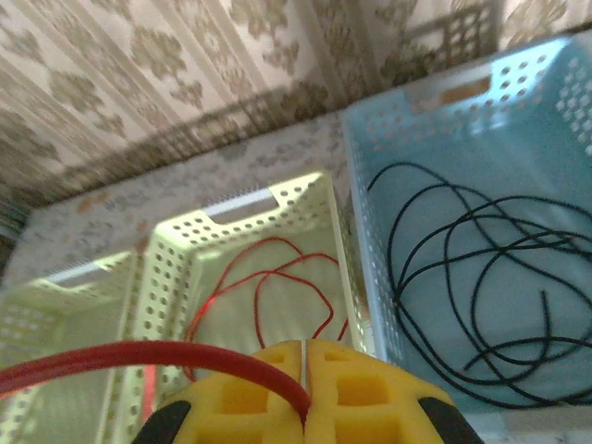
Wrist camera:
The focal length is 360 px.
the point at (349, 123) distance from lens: 0.37 m
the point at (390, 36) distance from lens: 0.42 m
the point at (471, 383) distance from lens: 0.28 m
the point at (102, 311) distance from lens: 0.48 m
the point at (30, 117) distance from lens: 0.52 m
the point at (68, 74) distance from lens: 0.46 m
